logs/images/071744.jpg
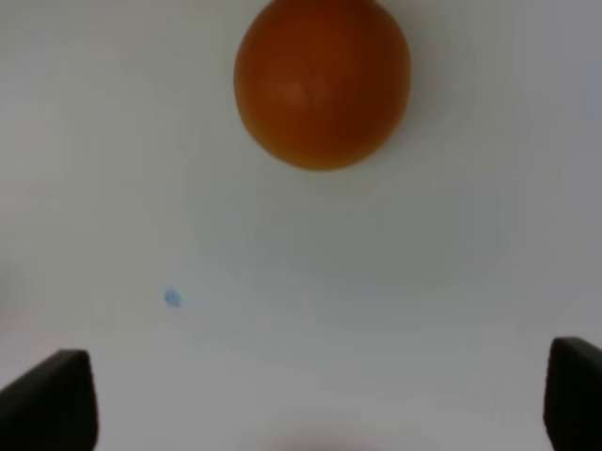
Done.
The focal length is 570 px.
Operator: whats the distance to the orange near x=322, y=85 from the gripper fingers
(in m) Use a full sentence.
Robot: The Euclidean distance from the gripper fingertips to the orange near x=322, y=85 is 0.110 m.
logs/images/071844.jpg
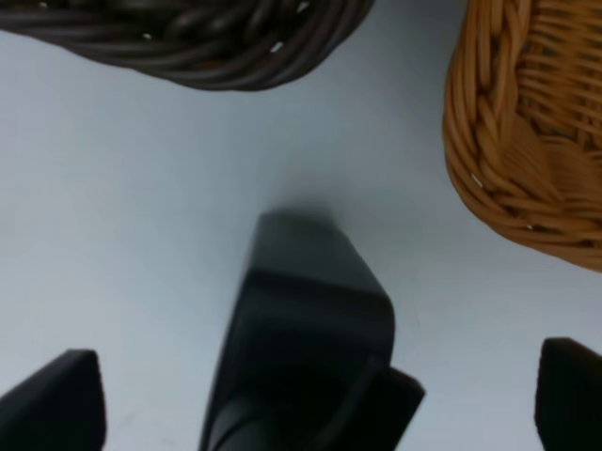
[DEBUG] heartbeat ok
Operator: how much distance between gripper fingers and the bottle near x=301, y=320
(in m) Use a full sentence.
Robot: Right now, the bottle near x=301, y=320 is 0.012 m from the gripper tips.
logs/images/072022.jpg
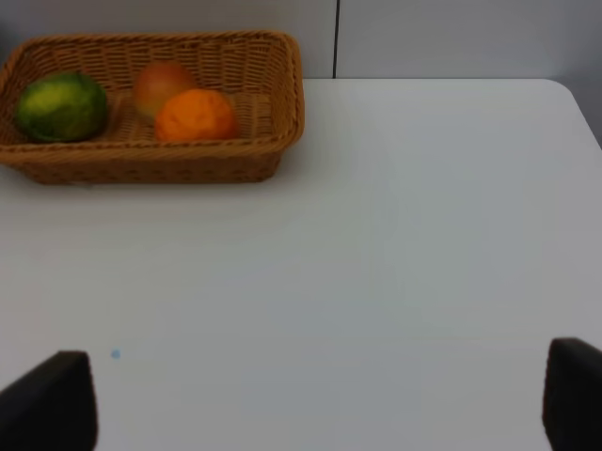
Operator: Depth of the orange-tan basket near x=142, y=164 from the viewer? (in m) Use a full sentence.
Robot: The camera sees the orange-tan basket near x=142, y=164 at a depth of 0.505 m.
